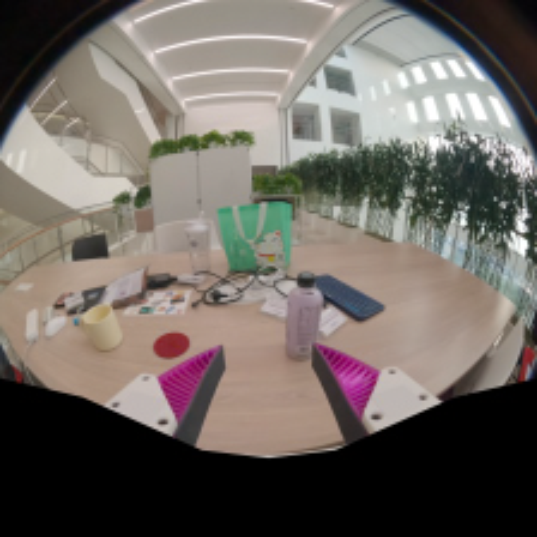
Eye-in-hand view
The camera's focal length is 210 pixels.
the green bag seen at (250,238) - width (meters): 0.26
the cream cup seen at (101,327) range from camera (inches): 13
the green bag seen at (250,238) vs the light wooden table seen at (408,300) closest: light wooden table
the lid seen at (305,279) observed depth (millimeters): 355
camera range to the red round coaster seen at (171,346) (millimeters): 410
